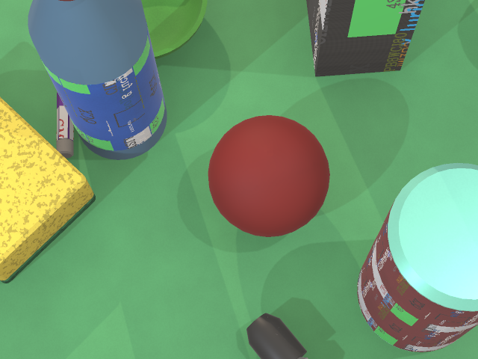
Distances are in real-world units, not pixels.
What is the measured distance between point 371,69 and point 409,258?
190 millimetres

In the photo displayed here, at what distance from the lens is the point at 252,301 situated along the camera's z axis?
471 mm

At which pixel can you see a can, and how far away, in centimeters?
(426, 262), 35.2 centimeters

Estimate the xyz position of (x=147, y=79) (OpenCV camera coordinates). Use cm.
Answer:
(-4.8, -5.2, 43.7)

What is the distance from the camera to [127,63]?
0.404 m

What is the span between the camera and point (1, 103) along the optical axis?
47.8cm

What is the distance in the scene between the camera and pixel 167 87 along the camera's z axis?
0.518m

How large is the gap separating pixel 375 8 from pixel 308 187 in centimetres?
10.3

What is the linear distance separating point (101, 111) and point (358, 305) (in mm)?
177

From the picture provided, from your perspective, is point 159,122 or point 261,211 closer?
point 261,211

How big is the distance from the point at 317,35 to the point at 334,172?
81 mm

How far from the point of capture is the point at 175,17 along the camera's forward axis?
53.0 centimetres

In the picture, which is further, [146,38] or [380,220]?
[380,220]

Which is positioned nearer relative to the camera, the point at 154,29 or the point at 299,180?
the point at 299,180

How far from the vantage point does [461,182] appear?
0.364 metres

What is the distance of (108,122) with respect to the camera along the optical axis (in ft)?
1.476

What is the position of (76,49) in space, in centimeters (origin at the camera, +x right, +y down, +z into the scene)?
(-7.4, -5.9, 38.4)

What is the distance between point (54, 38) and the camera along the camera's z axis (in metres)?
0.383
